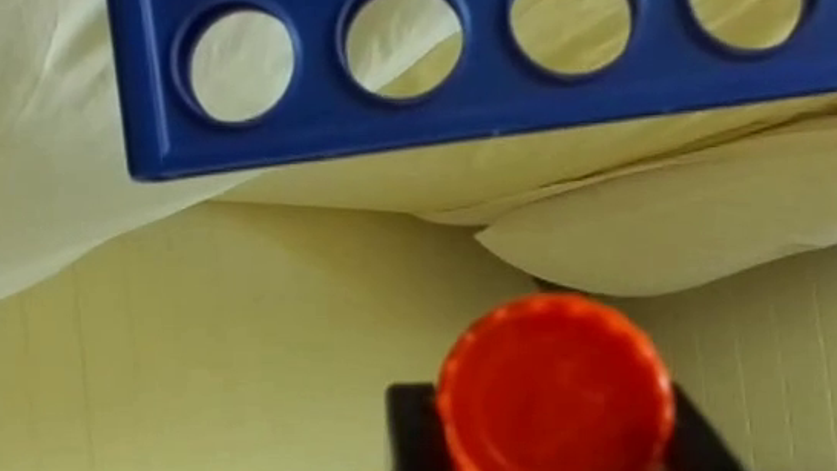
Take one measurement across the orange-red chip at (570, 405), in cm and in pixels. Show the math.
True span ≈ 3.1 cm
Edges: (450, 446), (666, 374)
Apparent span = √((666 − 450)² + (446 − 374)²) = 228 px
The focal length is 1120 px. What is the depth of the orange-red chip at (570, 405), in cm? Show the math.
Distance from the camera = focal length × true span ÷ apparent span = 1120 × 3.1 ÷ 228 = 15.2 cm
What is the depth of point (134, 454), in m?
1.591
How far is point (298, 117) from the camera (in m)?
0.230
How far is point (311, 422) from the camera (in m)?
1.818
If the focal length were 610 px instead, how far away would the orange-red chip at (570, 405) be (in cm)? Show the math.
Distance from the camera = focal length × true span ÷ apparent span = 610 × 3.1 ÷ 228 = 8.3 cm
